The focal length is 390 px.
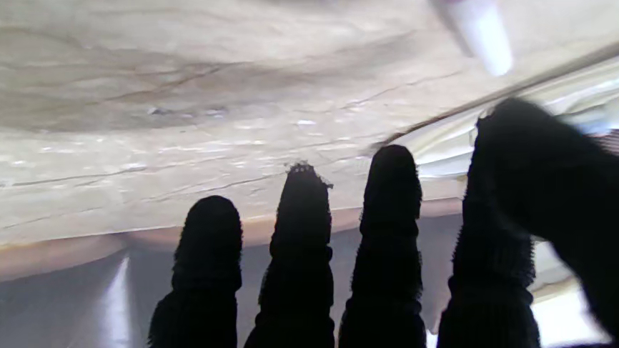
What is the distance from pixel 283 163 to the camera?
0.265 metres

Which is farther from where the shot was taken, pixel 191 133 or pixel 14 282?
pixel 14 282

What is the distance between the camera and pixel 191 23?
106 millimetres

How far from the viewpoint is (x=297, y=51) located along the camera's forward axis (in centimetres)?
12.7

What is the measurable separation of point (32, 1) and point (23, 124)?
7.7cm

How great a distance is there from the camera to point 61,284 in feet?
1.412

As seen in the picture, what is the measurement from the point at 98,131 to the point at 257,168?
11.2cm

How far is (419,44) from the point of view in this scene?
13.4 cm

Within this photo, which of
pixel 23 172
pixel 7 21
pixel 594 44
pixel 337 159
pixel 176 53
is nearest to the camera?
pixel 7 21

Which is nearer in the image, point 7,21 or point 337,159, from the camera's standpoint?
point 7,21

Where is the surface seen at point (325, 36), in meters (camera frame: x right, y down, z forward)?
(0.005, -0.043, 0.120)

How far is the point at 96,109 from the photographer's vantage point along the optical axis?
0.148 m

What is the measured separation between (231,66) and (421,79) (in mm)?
80

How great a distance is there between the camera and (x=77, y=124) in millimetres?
160

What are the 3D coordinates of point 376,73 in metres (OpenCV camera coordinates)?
(0.027, -0.039, 0.151)

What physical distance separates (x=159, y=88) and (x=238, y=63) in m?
0.031

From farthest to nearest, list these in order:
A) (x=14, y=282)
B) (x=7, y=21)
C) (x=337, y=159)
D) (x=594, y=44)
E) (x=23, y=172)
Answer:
(x=14, y=282) > (x=337, y=159) > (x=23, y=172) > (x=594, y=44) > (x=7, y=21)

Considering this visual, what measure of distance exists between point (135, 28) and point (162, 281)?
41.9 cm

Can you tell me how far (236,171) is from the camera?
268 mm

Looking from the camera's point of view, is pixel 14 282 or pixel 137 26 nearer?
pixel 137 26

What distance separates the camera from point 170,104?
154 millimetres

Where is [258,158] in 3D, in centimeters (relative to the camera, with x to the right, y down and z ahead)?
(-3.0, -0.9, 24.4)

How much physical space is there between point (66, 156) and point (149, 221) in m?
0.238
